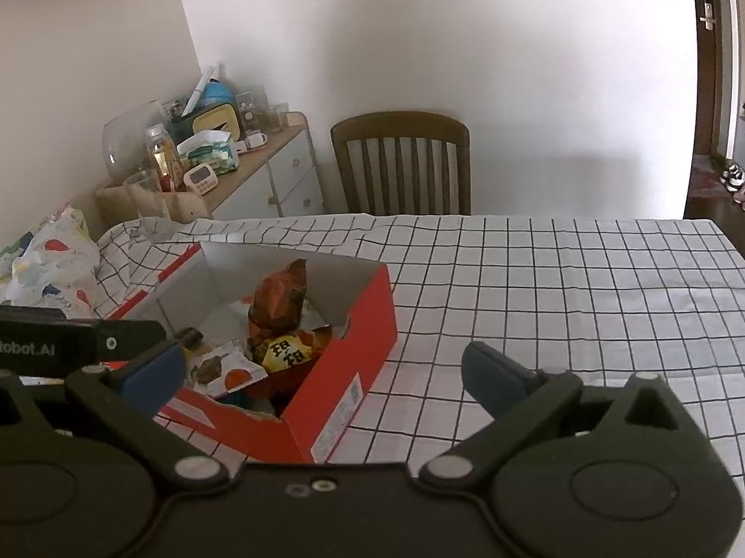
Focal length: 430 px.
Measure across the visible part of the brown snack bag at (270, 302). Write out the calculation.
Real size ≈ 5.2 cm
Opposite edges: (253, 299), (301, 308)
Size in the image = √((301 − 253)² + (308 − 299)²) = 49 px
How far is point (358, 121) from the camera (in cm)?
125.0
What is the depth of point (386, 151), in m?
1.280
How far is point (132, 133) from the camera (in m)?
0.931
